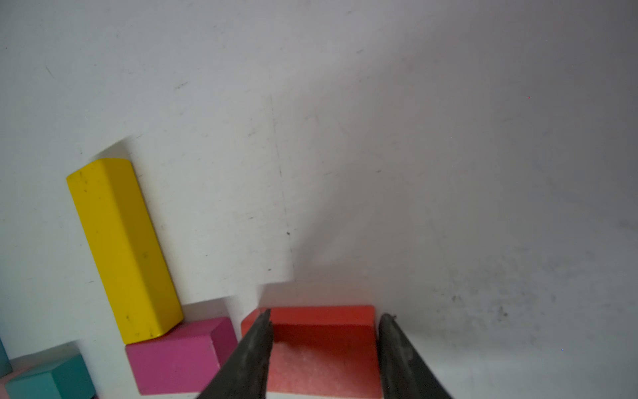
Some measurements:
- the yellow bar located at <103, 186> sideways distance from gripper: 4 inches to the left
- the magenta block located at <176, 362> sideways distance from gripper: 3 inches to the left
- Tool tip up/down in camera frame to the yellow bar located at <103, 186>: Up
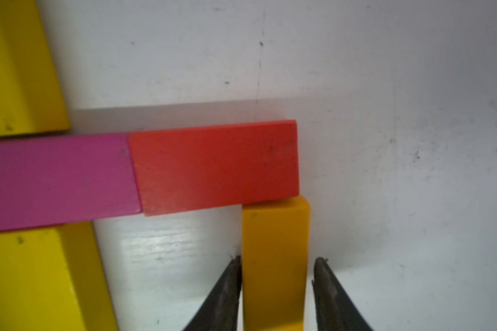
- the yellow bar located at <54, 290> sideways distance from gripper: 3 inches to the left
- the magenta block located at <67, 178> sideways distance from gripper: 3 inches to the left
- Tool tip up/down in camera frame to the magenta block located at <67, 178>: Up
